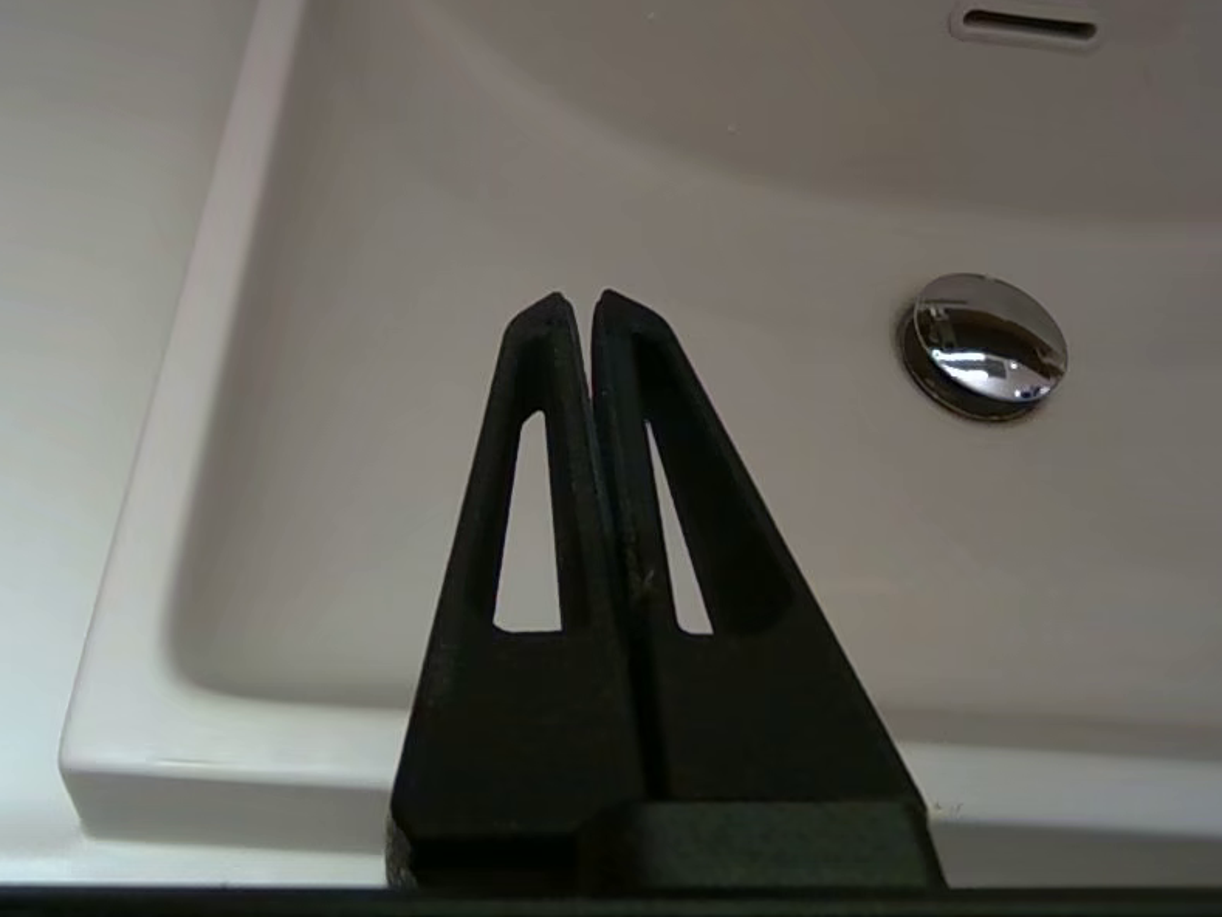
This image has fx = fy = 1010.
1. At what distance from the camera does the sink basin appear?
440 mm
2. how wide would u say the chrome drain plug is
67 mm
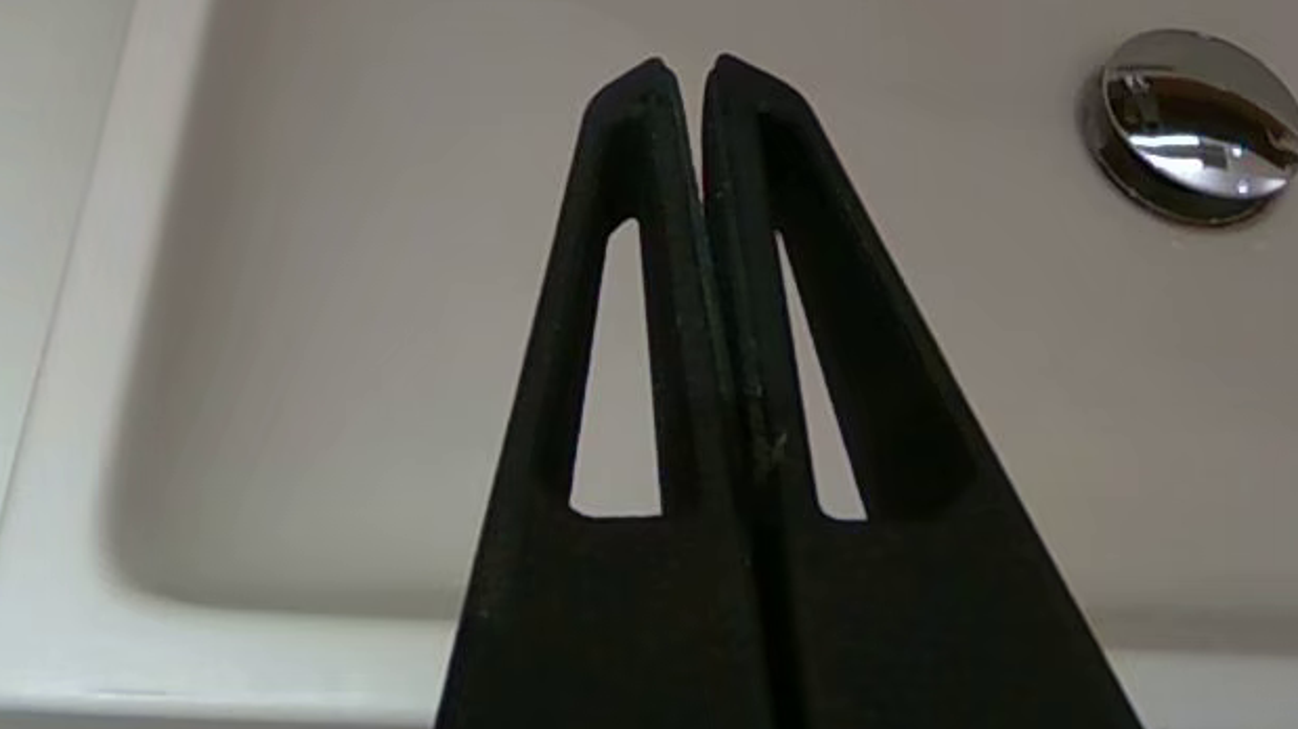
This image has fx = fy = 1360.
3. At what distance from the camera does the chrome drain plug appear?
440 mm
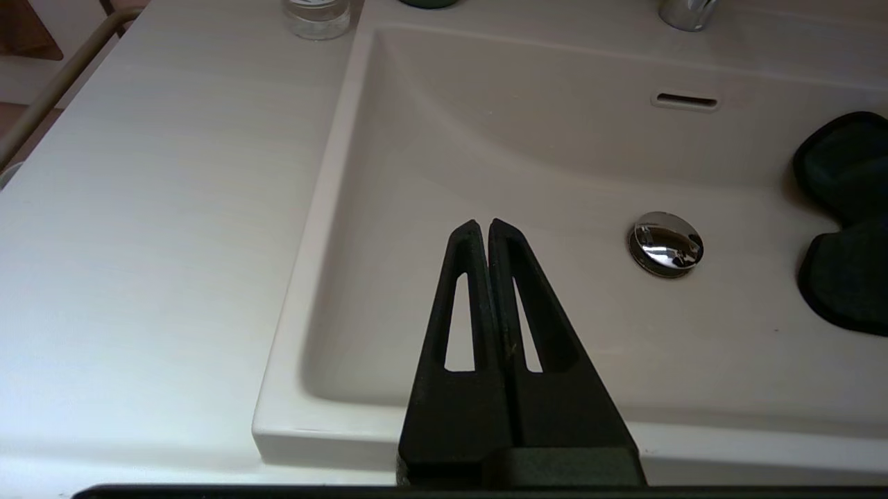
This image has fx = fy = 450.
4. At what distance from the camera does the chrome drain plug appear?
431 mm
